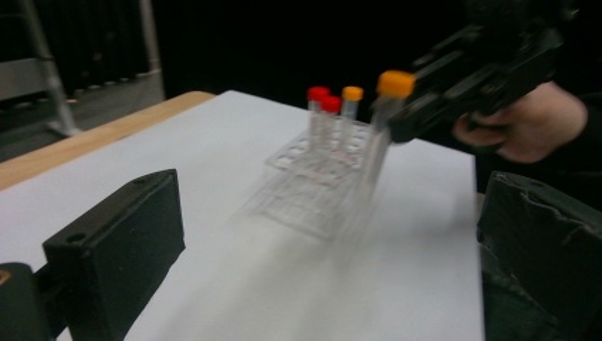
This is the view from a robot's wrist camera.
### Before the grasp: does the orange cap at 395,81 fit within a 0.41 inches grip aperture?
no

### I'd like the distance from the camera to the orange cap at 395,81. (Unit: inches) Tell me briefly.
In camera coordinates, the orange cap at 395,81 has a depth of 7.8 inches.

